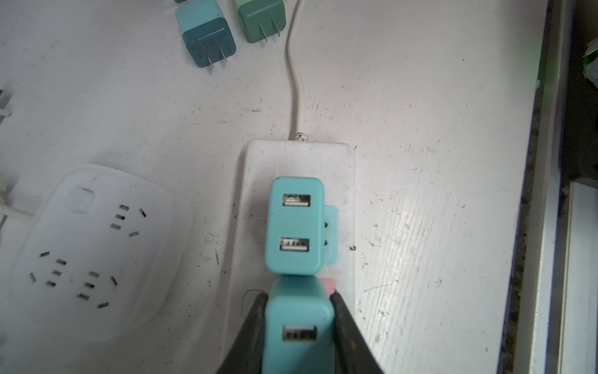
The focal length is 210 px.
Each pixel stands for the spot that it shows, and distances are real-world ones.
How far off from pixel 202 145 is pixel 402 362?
217 mm

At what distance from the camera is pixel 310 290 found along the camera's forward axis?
0.274 ft

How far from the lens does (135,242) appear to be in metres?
0.138

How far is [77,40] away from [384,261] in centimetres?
36.0

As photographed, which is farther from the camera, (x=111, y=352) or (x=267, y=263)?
(x=111, y=352)

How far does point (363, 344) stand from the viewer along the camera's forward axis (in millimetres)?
65

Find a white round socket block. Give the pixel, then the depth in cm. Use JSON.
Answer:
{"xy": [90, 252], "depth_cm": 13.7}

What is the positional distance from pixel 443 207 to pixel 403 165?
0.140 feet

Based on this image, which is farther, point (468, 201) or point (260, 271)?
point (468, 201)

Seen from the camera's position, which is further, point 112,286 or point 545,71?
point 545,71

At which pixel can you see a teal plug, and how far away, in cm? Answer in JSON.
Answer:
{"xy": [299, 326], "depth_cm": 7.5}

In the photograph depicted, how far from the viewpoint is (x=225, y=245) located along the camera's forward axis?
165 millimetres

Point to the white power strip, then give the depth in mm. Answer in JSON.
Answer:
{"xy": [343, 180], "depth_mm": 143}

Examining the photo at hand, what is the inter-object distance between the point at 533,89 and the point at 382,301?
0.220 meters

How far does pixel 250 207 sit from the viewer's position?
0.463 ft

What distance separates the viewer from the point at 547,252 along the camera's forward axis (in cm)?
15.5

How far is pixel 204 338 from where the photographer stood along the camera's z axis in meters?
0.150

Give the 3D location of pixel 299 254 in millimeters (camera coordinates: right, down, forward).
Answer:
(1, 29, 89)

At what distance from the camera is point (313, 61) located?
202mm

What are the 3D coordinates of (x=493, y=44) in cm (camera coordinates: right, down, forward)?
(18.6, -12.2, 19.9)
